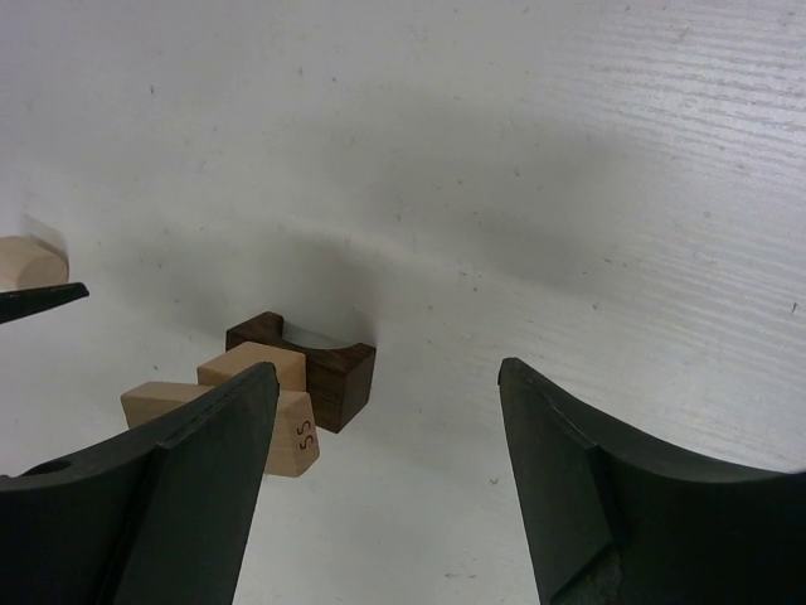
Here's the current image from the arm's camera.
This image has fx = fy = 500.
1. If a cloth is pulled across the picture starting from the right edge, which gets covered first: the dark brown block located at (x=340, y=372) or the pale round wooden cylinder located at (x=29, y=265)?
the dark brown block
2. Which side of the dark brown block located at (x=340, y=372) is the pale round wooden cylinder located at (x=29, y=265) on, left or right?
left
